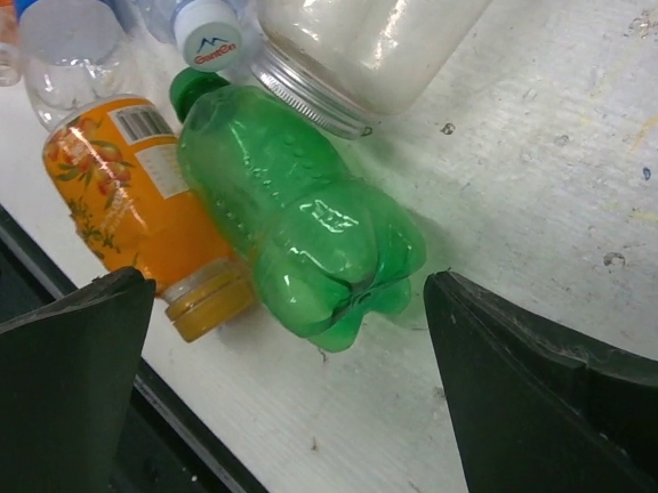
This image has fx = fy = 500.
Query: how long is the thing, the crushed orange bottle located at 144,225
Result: 11.5 cm
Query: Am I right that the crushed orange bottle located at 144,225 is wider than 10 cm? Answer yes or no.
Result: no
